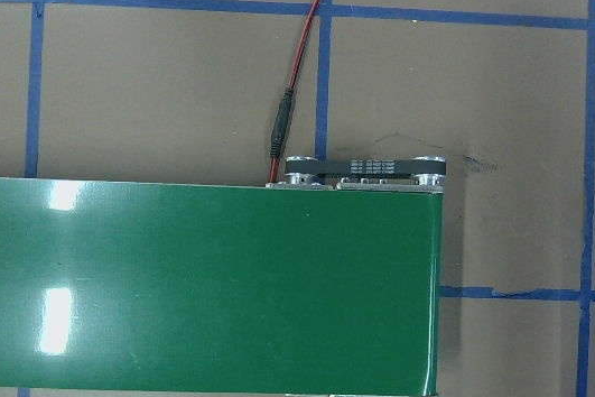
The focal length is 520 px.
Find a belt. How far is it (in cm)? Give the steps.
Position in the image: (196, 286)
Endpoints: (203, 185), (203, 391)
Size in the image = 391 - 185 = 206 px
True size ≈ 14.9 cm
Depth = focal length * true size / size in the image = 520 * 14.9 / 206 = 37.6 cm
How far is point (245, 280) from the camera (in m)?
0.38
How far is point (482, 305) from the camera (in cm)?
45.5
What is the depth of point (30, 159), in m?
0.43
